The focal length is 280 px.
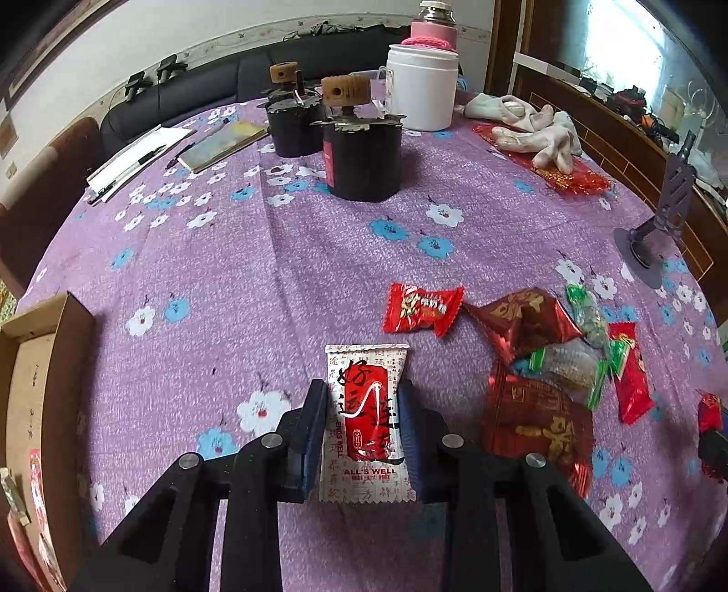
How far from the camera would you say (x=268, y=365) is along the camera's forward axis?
13.3cm

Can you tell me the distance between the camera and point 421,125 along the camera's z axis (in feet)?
0.881

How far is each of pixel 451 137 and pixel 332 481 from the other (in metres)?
0.345

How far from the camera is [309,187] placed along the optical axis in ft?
0.668

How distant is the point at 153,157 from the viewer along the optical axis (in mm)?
296

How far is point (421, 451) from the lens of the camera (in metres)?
0.075

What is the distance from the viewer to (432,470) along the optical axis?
6.9 cm

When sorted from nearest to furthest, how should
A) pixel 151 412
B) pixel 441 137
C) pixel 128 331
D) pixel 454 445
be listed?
pixel 454 445 < pixel 151 412 < pixel 128 331 < pixel 441 137

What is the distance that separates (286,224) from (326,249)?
3.8 centimetres

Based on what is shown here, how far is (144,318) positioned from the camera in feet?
0.486

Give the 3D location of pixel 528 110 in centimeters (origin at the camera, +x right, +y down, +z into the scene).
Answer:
(22.4, -26.9, 24.6)

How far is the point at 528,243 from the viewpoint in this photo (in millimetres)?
176

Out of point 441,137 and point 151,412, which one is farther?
point 441,137

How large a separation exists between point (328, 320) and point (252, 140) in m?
0.272

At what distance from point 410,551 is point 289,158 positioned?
12.35 inches

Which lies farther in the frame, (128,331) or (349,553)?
(128,331)

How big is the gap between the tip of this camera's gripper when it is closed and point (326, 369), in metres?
0.018

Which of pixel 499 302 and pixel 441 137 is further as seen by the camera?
pixel 441 137

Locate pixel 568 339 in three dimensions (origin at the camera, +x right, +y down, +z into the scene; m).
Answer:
(0.105, 0.013, 0.112)

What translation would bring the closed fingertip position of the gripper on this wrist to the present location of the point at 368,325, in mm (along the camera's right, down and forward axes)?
(5, -29, 14)

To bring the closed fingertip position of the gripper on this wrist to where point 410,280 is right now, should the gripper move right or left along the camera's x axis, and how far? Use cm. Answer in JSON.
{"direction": "right", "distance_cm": 2.9}

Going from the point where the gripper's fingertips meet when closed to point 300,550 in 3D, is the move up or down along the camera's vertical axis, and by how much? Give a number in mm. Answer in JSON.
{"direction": "down", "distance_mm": 68}

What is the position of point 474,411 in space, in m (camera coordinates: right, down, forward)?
(0.055, 0.047, 0.120)

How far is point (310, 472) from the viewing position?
0.241ft

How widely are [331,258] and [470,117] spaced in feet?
1.050

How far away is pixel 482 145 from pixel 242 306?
1.005 ft

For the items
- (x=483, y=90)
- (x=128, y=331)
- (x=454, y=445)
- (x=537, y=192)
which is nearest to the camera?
(x=454, y=445)
